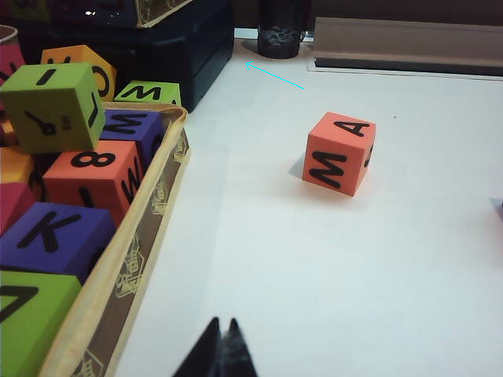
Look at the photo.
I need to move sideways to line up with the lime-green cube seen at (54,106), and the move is 13.5cm to the left.
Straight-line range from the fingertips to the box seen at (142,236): 16.2cm.
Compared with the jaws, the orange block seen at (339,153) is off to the right.
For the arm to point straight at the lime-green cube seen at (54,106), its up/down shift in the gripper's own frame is 0.9cm up.
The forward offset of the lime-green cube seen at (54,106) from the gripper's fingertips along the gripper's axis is 18.2cm.
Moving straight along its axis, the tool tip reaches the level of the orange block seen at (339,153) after 21.8cm.
